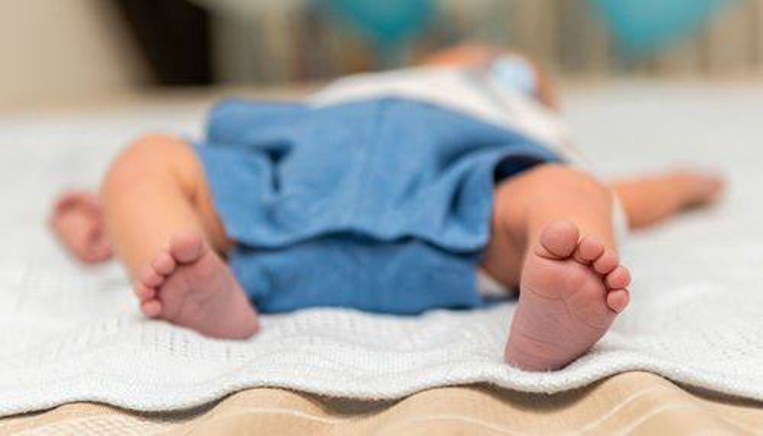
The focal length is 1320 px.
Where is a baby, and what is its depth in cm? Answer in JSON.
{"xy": [380, 206], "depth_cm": 82.4}
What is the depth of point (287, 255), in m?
0.816
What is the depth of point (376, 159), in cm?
84.9
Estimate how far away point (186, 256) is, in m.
0.685
